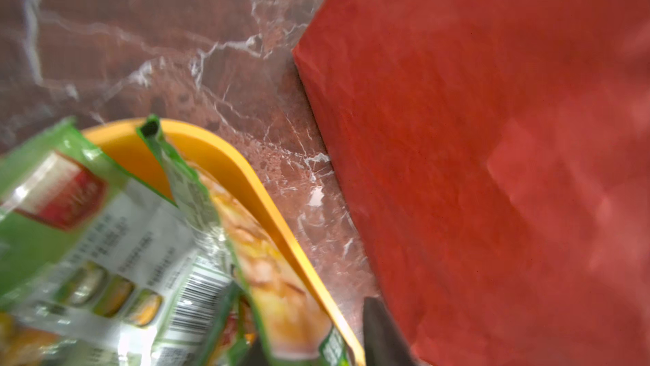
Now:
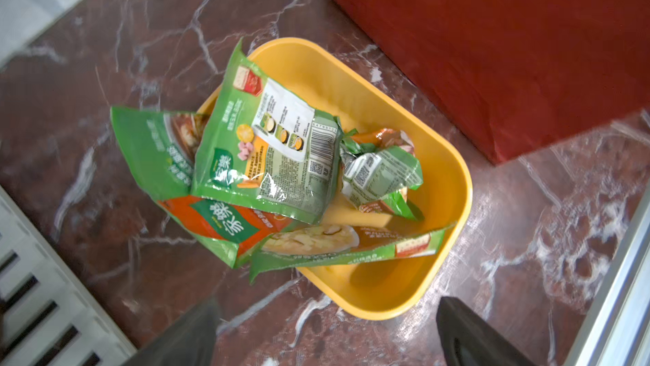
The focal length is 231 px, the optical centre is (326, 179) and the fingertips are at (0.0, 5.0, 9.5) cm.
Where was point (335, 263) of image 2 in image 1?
out of view
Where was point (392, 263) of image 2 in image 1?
out of view
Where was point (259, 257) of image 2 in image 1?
out of view
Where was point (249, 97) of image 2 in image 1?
[44, 235]
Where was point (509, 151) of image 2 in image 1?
[426, 357]
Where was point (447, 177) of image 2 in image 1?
out of view
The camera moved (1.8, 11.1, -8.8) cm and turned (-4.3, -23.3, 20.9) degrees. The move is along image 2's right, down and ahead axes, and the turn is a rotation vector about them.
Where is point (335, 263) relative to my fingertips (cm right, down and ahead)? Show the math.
In image 1: out of view, so can't triangulate
Estimated depth ≈ 14.5 cm
Right of the camera ≈ 0.5 cm
Down from the camera ≈ 4.9 cm
Offset = (right, down, depth) - fingertips = (0.5, 4.9, 14.5) - (0.0, 5.0, 9.5) = (0.5, -0.1, 5.0) cm
Between the fingers? no
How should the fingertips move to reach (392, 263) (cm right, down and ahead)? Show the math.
In image 1: out of view, so can't triangulate
Estimated depth ≈ 24.0 cm
Right of the camera ≈ 6.9 cm
Down from the camera ≈ 8.2 cm
Offset = (right, down, depth) - fingertips = (6.9, 8.2, 24.0) - (0.0, 5.0, 9.5) = (6.9, 3.2, 14.5) cm
Between the fingers? no
